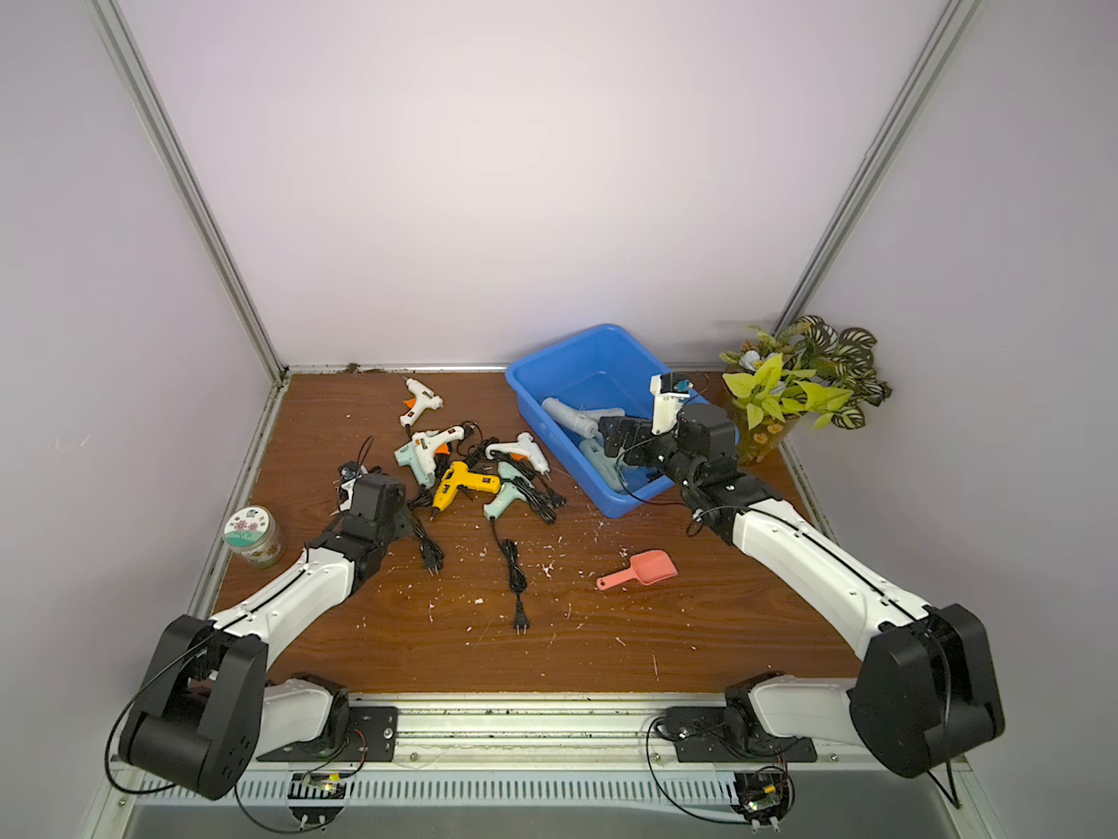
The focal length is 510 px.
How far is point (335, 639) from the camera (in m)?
0.851
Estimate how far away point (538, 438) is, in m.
1.094
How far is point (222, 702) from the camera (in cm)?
42.1
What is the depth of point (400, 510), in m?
0.824
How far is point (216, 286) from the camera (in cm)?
104.5
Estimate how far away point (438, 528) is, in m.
0.979
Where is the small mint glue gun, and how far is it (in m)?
(510, 491), 0.993 m
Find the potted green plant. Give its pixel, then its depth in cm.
(768, 379), 87.2 cm
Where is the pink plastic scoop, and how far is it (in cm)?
(655, 565), 91.2 cm
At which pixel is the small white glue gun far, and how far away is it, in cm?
(424, 398), 117.4 cm
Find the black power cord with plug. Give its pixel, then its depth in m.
(518, 580), 0.897 m
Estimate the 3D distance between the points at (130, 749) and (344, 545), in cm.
27.8
